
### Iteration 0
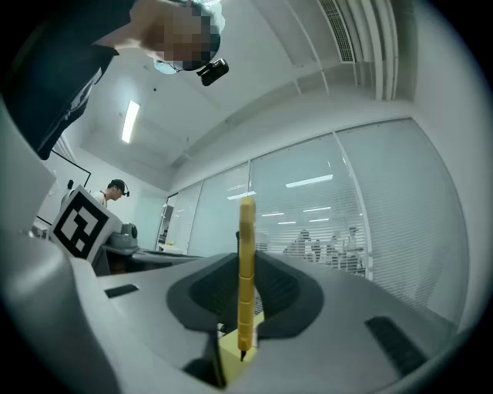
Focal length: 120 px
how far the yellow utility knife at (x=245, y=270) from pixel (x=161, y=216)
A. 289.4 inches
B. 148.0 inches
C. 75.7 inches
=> B. 148.0 inches

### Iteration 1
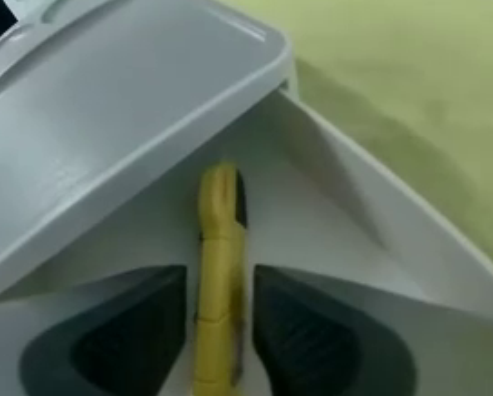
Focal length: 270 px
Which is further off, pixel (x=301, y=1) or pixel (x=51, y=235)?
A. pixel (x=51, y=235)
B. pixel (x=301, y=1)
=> B. pixel (x=301, y=1)
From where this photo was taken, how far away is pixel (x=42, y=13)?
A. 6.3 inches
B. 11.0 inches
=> A. 6.3 inches
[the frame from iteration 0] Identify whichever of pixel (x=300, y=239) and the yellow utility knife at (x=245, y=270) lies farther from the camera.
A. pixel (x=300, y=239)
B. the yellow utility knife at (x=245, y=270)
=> A. pixel (x=300, y=239)
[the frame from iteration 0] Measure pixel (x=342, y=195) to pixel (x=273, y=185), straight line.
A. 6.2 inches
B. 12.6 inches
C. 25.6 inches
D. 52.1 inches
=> C. 25.6 inches
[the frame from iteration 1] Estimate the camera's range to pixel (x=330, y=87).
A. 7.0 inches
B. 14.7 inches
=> A. 7.0 inches
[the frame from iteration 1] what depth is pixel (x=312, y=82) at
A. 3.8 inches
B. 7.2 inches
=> B. 7.2 inches
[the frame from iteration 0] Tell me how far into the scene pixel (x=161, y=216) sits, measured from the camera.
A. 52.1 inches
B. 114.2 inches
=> B. 114.2 inches
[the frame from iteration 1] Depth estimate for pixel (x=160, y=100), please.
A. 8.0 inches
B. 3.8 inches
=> B. 3.8 inches
